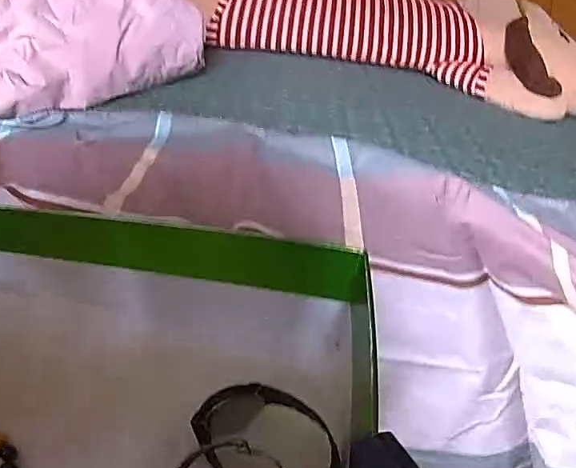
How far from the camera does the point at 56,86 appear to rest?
21.80 inches

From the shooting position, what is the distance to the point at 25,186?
1.349 ft

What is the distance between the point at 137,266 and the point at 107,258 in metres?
0.018

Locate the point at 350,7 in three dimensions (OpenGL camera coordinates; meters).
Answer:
(0.143, 0.435, -0.885)

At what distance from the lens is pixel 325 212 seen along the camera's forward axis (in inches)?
16.75

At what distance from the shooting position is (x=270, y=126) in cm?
58.2

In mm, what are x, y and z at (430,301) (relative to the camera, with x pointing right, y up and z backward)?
(104, -44, -342)

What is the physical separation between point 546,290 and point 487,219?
9.0cm

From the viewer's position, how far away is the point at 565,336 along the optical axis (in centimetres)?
32.5

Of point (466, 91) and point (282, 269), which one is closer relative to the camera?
point (282, 269)

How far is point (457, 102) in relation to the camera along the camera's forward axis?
31.16 inches

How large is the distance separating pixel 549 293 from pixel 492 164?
0.859 feet

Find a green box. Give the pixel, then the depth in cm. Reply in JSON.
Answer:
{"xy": [136, 245], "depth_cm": 26.1}

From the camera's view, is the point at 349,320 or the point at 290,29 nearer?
the point at 349,320

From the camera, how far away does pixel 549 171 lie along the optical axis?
60.8cm

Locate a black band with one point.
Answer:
[264,453]

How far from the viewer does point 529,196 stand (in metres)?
0.512

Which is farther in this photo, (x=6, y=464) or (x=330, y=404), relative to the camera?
(x=330, y=404)

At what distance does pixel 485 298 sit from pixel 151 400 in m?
0.244
